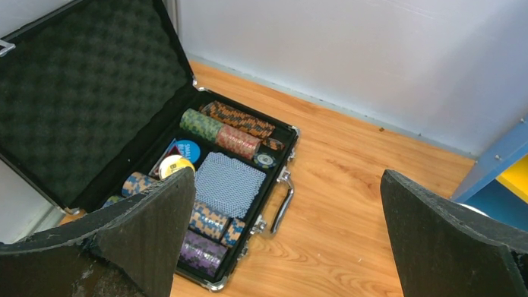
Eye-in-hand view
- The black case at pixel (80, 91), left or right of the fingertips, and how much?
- 27.0 cm to the left
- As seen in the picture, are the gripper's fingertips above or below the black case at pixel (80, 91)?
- below
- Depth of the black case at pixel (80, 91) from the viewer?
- 41.7 cm
